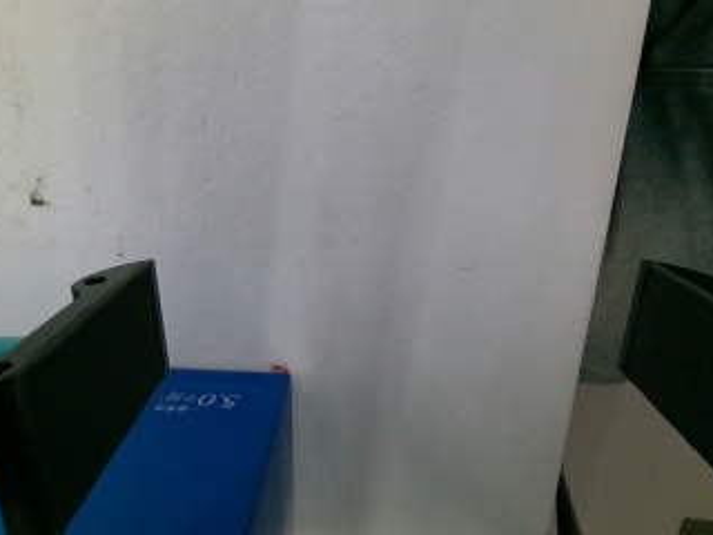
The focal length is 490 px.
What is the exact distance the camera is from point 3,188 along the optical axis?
215 millimetres

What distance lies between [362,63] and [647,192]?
0.805ft

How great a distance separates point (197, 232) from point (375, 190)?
0.276 feet

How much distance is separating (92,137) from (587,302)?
239 millimetres

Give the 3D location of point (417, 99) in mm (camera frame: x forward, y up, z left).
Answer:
(207, 72, -26)

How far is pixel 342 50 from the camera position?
20.2 centimetres

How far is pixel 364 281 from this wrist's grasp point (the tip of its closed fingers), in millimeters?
115

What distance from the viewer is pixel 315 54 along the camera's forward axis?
0.663 feet

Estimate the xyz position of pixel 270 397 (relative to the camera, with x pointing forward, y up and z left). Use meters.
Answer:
(0.216, -0.058, 0.039)

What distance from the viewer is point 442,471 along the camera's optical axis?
0.256m

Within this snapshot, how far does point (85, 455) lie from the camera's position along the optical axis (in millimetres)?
74

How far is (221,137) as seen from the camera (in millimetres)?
211

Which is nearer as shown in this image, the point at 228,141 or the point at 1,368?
the point at 1,368

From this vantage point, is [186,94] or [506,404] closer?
[186,94]

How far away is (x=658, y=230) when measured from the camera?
1.098 ft

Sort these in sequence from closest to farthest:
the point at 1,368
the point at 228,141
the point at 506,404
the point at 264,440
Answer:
the point at 1,368
the point at 264,440
the point at 228,141
the point at 506,404

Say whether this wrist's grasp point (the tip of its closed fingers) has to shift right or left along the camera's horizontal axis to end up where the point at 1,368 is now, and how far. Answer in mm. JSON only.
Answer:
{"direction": "left", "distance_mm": 56}

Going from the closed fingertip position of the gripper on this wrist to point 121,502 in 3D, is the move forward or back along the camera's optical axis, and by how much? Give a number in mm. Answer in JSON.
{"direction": "forward", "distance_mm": 40}

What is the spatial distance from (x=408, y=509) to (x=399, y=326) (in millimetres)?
107

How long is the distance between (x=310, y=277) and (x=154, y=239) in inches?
2.92

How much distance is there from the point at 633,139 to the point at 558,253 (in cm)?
18.3

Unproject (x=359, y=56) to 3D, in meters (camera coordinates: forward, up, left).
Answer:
(0.203, 0.088, -0.001)

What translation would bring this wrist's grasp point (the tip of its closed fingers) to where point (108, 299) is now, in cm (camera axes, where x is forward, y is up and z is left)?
(-3.2, 0.2, 5.0)

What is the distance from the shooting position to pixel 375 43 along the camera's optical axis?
0.201 m

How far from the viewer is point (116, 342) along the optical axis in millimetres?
84

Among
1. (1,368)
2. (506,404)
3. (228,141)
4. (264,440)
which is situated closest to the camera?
(1,368)
